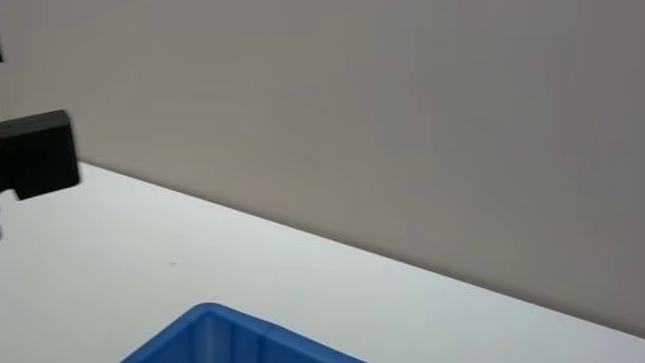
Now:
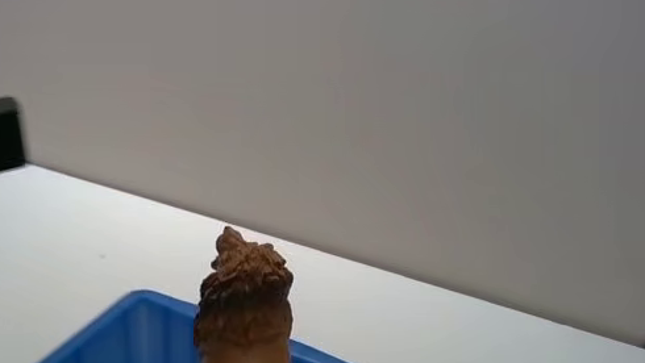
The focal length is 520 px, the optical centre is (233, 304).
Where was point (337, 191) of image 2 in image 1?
[424, 198]
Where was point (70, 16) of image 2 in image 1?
[150, 25]
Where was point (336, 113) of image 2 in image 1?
[424, 114]
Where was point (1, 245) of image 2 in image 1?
[78, 252]
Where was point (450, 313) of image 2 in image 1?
[553, 335]
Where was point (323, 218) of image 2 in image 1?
[407, 227]
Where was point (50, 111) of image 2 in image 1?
[130, 119]
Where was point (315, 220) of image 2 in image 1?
[398, 229]
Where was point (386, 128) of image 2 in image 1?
[481, 128]
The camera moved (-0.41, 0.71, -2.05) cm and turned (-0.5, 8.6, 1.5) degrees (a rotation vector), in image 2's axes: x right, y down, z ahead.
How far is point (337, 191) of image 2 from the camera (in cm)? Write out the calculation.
Match in image 1: (424, 198)
Lens distortion: small
With the camera's turn undone = (424, 198) rotated by (0.5, -8.6, -1.5) degrees = (337, 194)
Shift in y = 194 − 191 = 3 px, too small to triangulate
Depth by eye ≈ 53.8 cm
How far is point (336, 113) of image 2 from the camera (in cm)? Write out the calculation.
Match in image 1: (424, 114)
Lens distortion: small
With the camera's turn undone = (424, 114) rotated by (0.5, -8.6, -1.5) degrees = (335, 113)
Shift in x = 335 − 336 = -1 px, too small to triangulate
Depth by eye ≈ 49.9 cm
